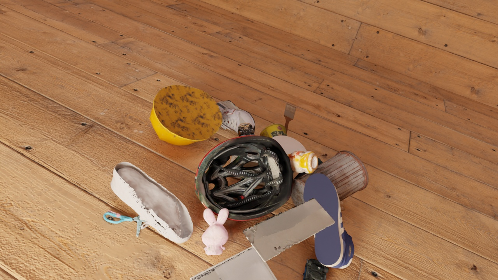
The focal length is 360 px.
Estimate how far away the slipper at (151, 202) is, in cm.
85.2
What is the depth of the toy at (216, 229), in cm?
84.9
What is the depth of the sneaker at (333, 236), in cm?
90.2
